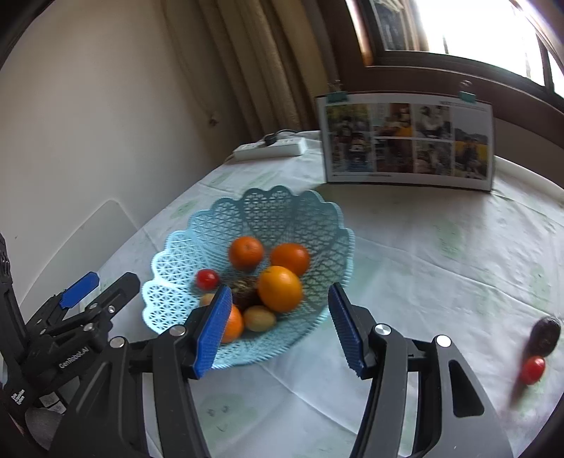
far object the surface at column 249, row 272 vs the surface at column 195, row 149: the surface at column 195, row 149
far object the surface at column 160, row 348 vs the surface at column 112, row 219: the surface at column 112, row 219
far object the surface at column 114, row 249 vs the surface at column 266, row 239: the surface at column 114, row 249
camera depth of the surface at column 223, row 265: 26.4 cm
